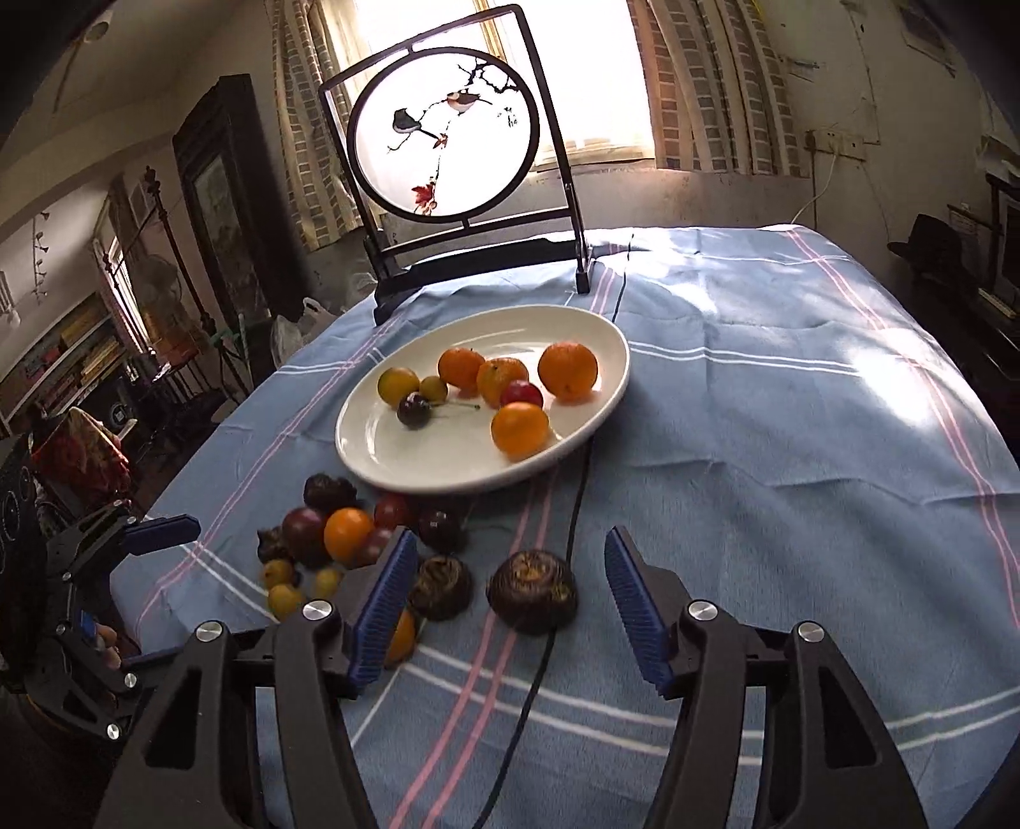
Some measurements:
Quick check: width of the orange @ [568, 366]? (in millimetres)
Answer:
45 mm
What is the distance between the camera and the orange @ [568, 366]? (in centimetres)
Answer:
28.2 cm
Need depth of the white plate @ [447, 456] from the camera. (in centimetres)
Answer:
29.4 cm
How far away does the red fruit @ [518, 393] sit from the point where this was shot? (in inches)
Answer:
11.2 in
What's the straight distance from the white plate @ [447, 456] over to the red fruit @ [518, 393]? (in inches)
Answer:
2.8 in
